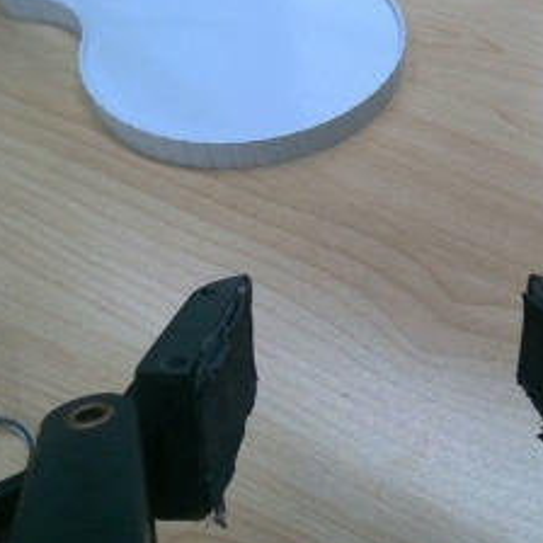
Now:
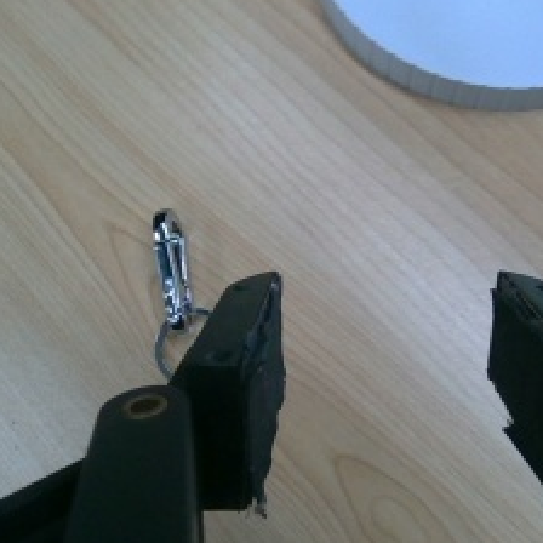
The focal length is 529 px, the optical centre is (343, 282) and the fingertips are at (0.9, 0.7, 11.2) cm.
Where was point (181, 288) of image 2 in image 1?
out of view
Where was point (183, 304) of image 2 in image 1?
out of view
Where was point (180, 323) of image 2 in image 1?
out of view
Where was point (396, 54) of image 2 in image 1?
[167, 136]
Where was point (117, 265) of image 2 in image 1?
out of view
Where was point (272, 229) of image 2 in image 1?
[71, 319]
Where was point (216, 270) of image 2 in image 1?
[13, 376]
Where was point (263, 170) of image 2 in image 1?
[57, 269]
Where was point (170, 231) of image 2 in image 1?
out of view
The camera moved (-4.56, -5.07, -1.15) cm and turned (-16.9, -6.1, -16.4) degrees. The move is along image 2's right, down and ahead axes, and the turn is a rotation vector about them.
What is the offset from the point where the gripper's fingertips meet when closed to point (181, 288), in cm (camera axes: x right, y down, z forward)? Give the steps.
Match in image 1: out of view, so can't triangulate
Depth ~ 20.1 cm
Right of the camera = (x - centre x) * depth / focal length = (181 - 343) * 20.1 / 529 = -6.2 cm
Down from the camera = (y - centre y) * depth / focal length = (288 - 282) * 20.1 / 529 = 0.2 cm
From the fingertips = (right, down, depth) - fingertips = (-6.2, 0.2, 20.1) - (0.9, 0.7, 11.2) = (-7.1, -0.5, 8.9) cm
Between the fingers? no
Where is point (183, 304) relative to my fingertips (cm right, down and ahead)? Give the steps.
Match in image 1: out of view, so can't triangulate
Depth ~ 20.0 cm
Right of the camera = (x - centre x) * depth / focal length = (183 - 343) * 20.0 / 529 = -6.0 cm
Down from the camera = (y - centre y) * depth / focal length = (304 - 282) * 20.0 / 529 = 0.8 cm
From the fingertips = (right, down, depth) - fingertips = (-6.0, 0.8, 20.0) - (0.9, 0.7, 11.2) = (-6.9, 0.1, 8.8) cm
Between the fingers? no
